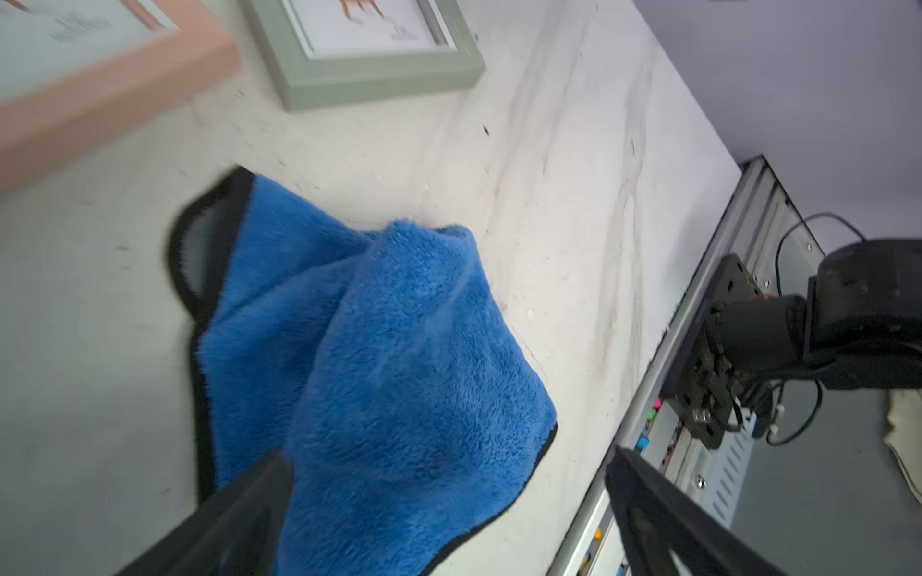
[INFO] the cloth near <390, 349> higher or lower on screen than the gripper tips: Higher
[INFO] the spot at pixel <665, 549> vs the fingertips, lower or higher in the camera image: Lower
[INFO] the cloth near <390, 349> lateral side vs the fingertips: Left
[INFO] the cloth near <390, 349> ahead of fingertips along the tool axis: 4.3 cm
